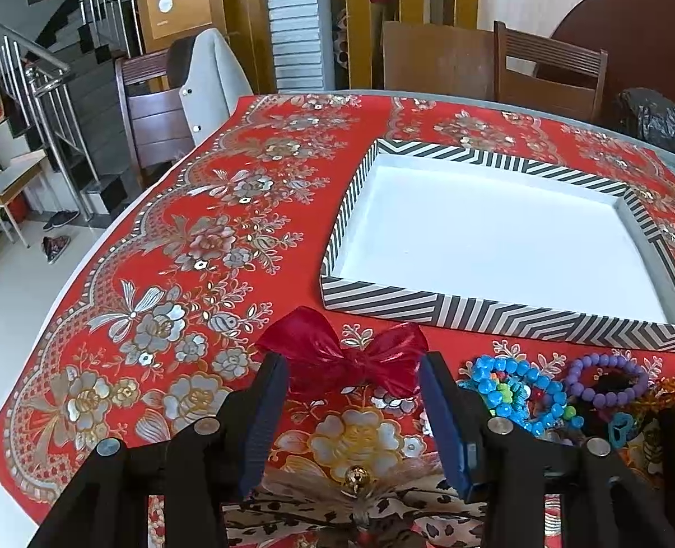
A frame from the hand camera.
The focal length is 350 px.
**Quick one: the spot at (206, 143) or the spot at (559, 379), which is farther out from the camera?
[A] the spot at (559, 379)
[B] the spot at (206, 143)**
[B]

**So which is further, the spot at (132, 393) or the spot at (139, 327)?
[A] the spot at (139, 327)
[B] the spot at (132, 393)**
[A]

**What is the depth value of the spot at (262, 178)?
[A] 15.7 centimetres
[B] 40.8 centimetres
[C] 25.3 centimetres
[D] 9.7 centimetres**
[B]

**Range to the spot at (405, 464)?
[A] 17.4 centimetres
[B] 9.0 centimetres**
[A]

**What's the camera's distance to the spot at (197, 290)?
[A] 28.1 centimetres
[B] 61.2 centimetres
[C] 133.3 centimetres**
[A]

